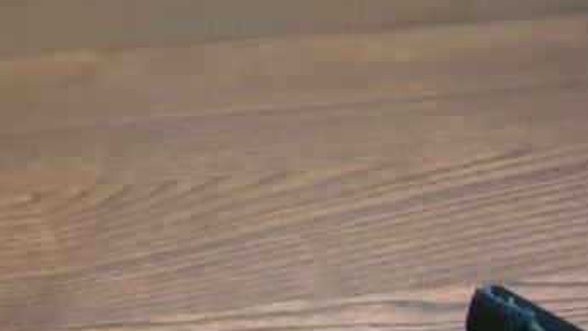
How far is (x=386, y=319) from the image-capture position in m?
0.31

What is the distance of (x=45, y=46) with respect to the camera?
1.828 feet

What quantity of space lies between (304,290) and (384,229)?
0.07 m

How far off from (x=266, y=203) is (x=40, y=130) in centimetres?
20.9

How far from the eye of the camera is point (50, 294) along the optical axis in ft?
1.00

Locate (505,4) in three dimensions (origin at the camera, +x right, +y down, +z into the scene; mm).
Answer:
(244, -190, 676)

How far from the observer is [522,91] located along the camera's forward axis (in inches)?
21.01

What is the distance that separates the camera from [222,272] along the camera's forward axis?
0.33 m

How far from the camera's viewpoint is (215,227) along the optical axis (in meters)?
0.36

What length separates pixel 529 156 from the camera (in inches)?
17.62

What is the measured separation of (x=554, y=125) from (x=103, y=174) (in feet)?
1.20

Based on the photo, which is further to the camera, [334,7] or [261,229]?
[334,7]

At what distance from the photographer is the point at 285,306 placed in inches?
12.35

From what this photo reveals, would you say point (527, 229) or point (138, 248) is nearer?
point (138, 248)

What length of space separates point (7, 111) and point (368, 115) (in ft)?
1.05

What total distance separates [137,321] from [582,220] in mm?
286

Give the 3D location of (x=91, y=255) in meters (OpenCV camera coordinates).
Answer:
(-0.125, 0.055, 0.332)

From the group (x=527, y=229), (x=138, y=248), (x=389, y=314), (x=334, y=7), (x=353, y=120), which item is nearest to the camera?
(x=389, y=314)

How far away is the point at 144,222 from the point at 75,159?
9.7cm

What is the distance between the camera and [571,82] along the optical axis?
55.4 centimetres

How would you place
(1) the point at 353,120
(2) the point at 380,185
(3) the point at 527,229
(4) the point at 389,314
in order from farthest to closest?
1. (1) the point at 353,120
2. (2) the point at 380,185
3. (3) the point at 527,229
4. (4) the point at 389,314

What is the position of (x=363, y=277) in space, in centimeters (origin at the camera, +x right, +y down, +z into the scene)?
(3.8, 6.3, 33.6)
